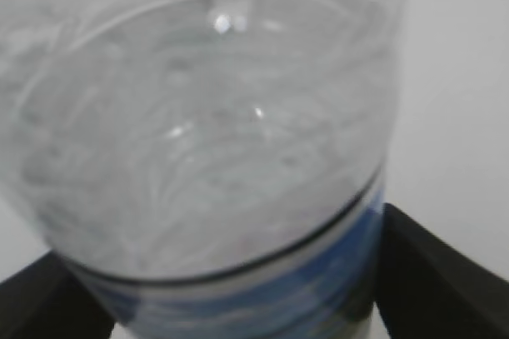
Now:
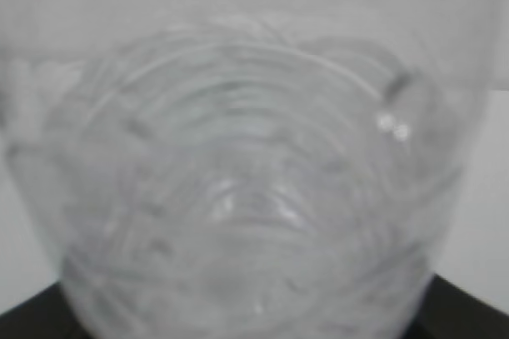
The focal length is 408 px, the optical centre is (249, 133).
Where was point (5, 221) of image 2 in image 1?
out of view
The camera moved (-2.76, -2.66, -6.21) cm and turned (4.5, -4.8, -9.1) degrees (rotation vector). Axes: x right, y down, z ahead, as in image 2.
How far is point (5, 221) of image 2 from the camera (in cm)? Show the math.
Match in image 1: out of view, so can't triangulate
Estimated depth ≈ 31.2 cm
